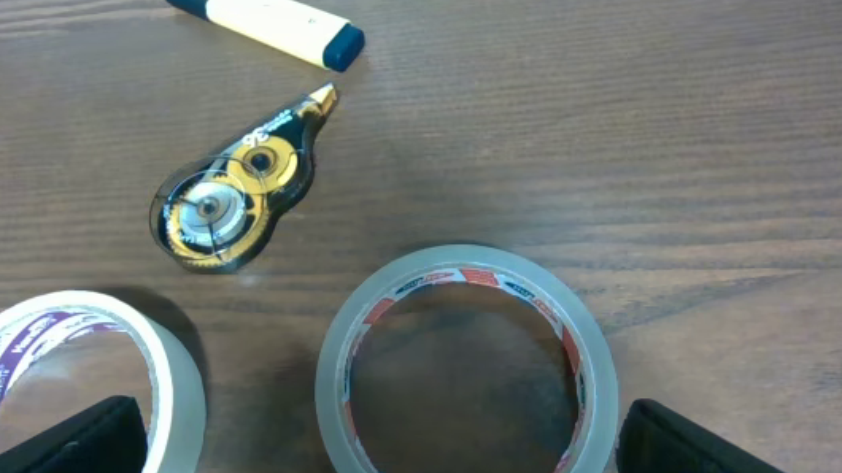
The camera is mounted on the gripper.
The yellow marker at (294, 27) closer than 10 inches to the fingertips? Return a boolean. True
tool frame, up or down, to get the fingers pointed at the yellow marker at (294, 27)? Up
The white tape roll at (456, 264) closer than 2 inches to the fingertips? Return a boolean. False
